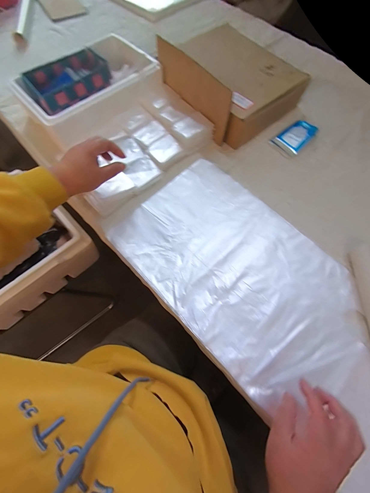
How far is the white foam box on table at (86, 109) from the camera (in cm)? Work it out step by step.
Edges: (34, 118), (150, 56)
Actual span ≈ 35.2 cm
Span in the image = √((150 − 34)² + (118 − 56)²) = 132 px
Focal length ≈ 210 px
Depth = focal length × actual span ÷ span in the image = 210 × 35.2 ÷ 132 = 56.0 cm
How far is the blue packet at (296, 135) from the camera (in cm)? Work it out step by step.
Edges: (308, 122), (281, 149)
Actual span ≈ 9.7 cm
Span in the image = √((308 − 281)² + (149 − 122)²) = 38 px
Depth = focal length × actual span ÷ span in the image = 210 × 9.7 ÷ 38 = 53.6 cm
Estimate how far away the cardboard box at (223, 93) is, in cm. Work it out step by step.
Edges: (157, 35), (248, 142)
Actual span ≈ 36.1 cm
Span in the image = √((248 − 157)² + (142 − 35)²) = 140 px
Depth = focal length × actual span ÷ span in the image = 210 × 36.1 ÷ 140 = 54.1 cm
